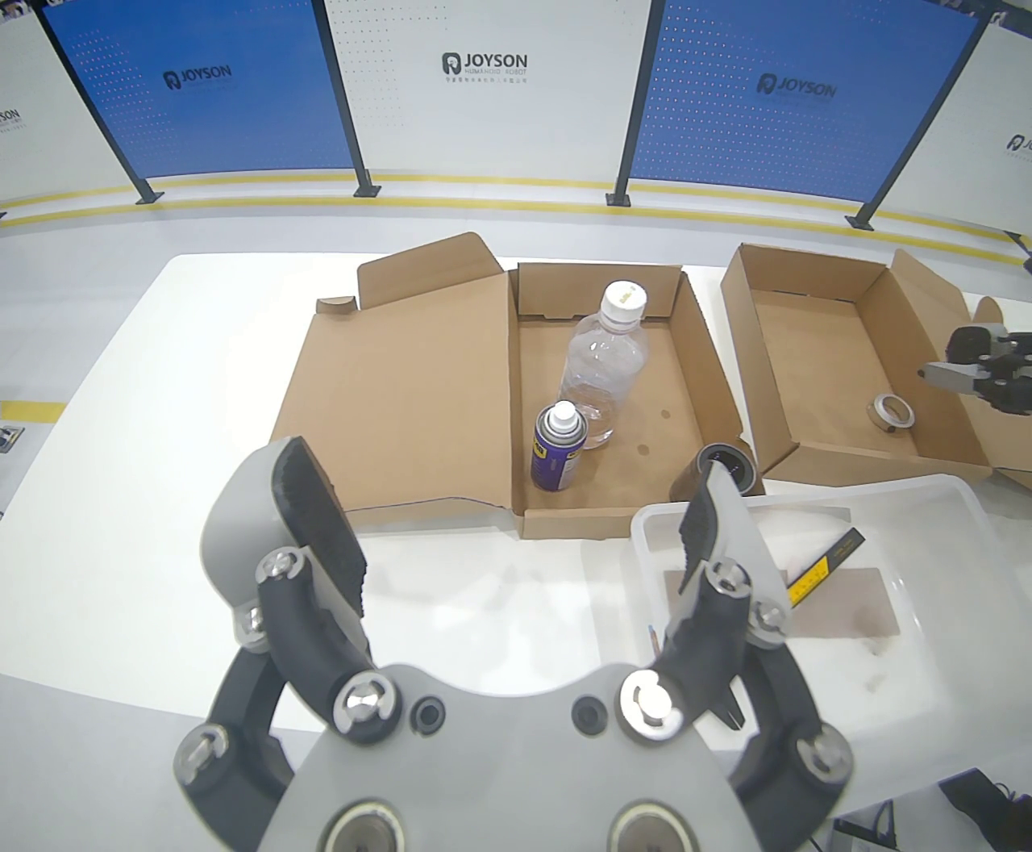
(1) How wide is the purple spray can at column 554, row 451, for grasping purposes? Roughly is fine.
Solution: roughly 4 cm
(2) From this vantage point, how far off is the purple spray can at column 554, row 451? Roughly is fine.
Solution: roughly 33 cm
